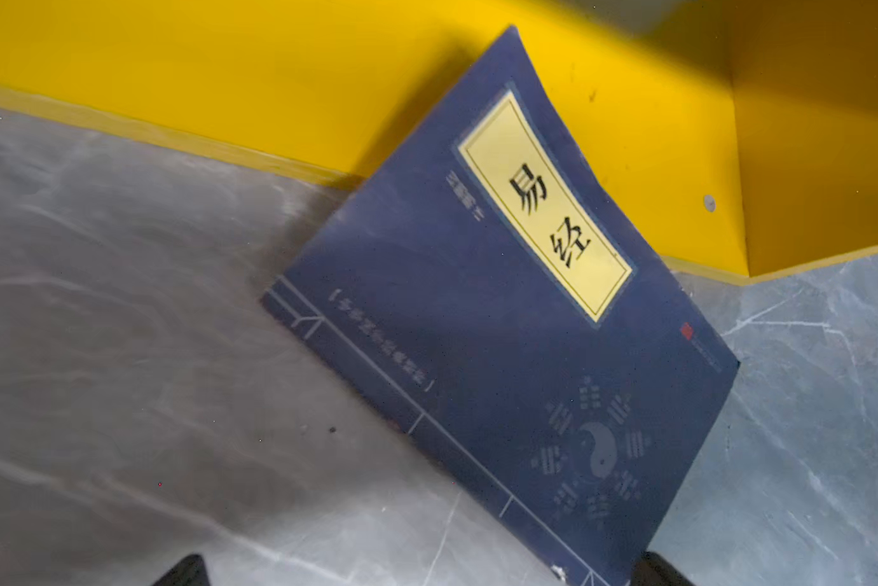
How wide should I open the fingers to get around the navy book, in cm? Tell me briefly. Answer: 13.3 centimetres
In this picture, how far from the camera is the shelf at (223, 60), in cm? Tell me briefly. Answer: Close to 15.0 centimetres.
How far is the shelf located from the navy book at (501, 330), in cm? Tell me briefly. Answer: Close to 13.5 centimetres.
